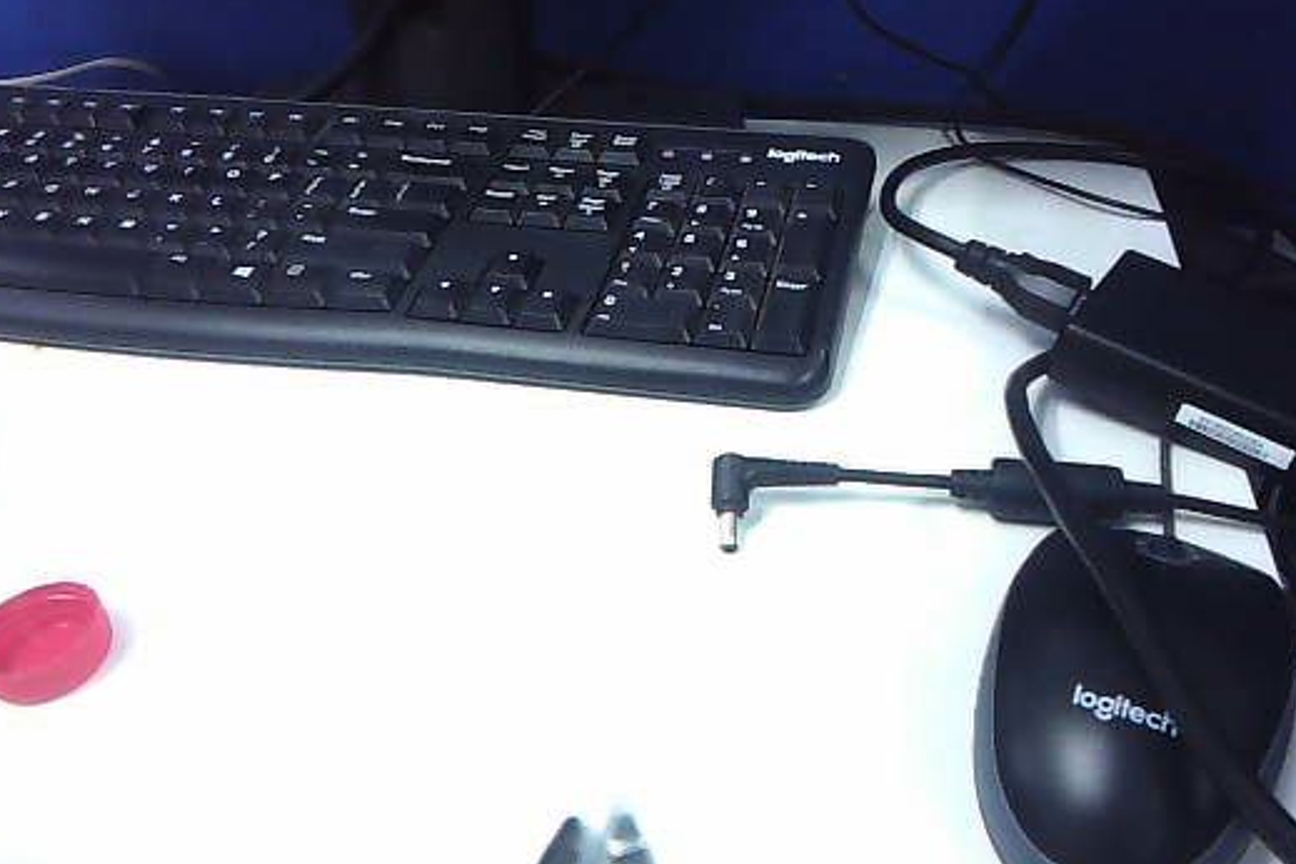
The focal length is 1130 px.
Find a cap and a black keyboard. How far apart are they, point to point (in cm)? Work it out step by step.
Cap: pixel (38, 643), depth ≈ 29.2 cm
Black keyboard: pixel (365, 228), depth ≈ 43.5 cm
Difference across the image ≈ 13.3 cm
Depth difference = 43.5 - 29.2 = 14.3 cm
Distance = √(difference across the image² + depth difference²) = √(13.3² + 14.3²) = 19.5 cm
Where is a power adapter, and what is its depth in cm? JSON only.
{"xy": [1287, 403], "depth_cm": 34.5}
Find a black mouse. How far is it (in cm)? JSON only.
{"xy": [1137, 727], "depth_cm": 22.7}
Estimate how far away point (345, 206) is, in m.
0.45
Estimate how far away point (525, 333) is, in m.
0.39
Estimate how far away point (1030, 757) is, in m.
0.23
